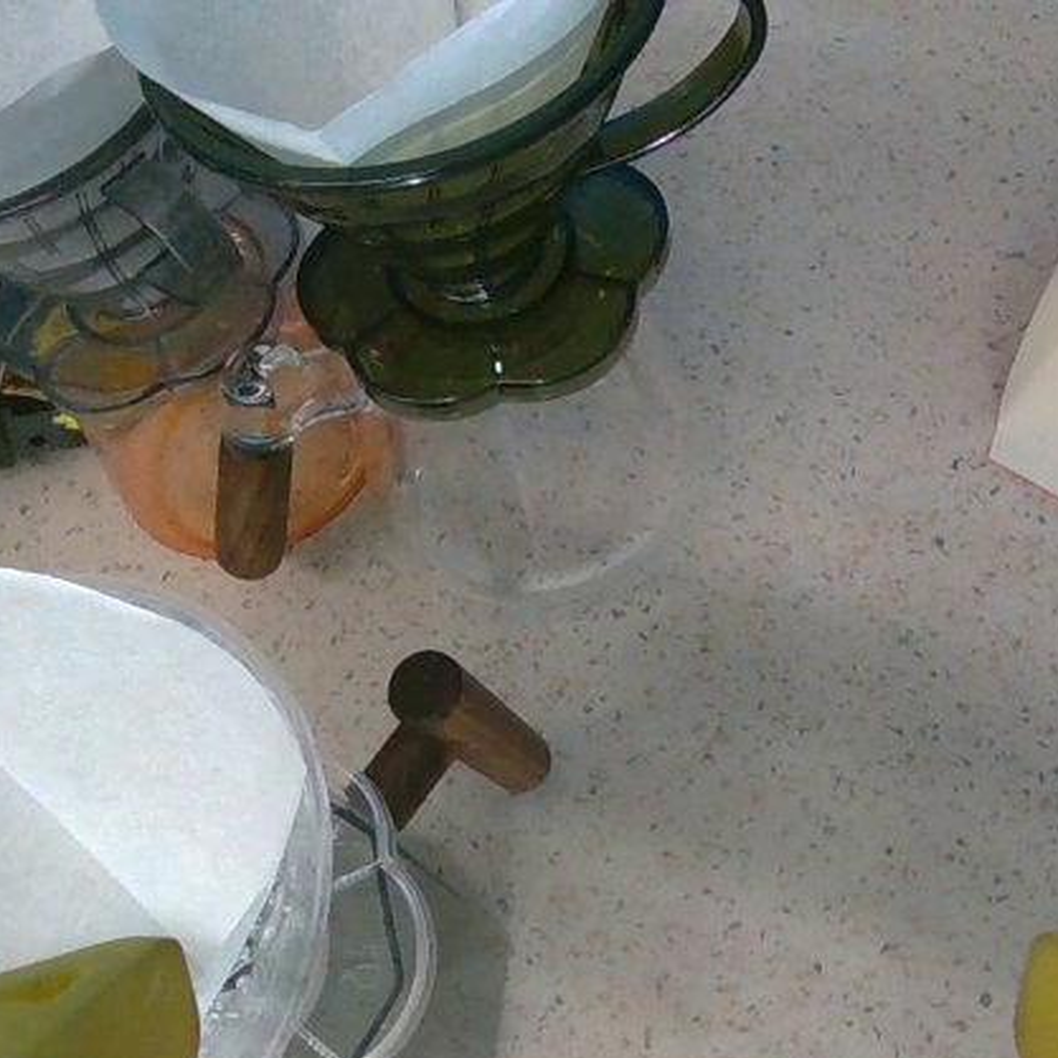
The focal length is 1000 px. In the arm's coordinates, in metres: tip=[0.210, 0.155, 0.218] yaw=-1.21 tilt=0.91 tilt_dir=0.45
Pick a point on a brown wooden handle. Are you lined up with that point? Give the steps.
Brown wooden handle: at (257, 480)
Where the gripper would land if lowered vertically: (686, 1055)
Error right in the picture ≈ -0.118 m
Error up in the picture ≈ 0.159 m
Picture right, in the arm's axes = (cos(yaw), sin(yaw)) = (cos(-1.21), sin(-1.21)) = (0.353, -0.936)
Picture up, in the arm's axes = (-sin(yaw), cos(yaw)) = (0.936, 0.353)
Move = error right × picture right + error up × picture up = -0.118 × (0.353, -0.936) + 0.159 × (0.936, 0.353) = (0.107, 0.167) m
Target = tip + move = (0.210, 0.155) + (0.107, 0.167) = (0.317, 0.322) m
Length of the move = √(0.107² + 0.167²) = 0.198 m
Lined up (within 0.02 m)? 0.198 ≥ 0.02, so no
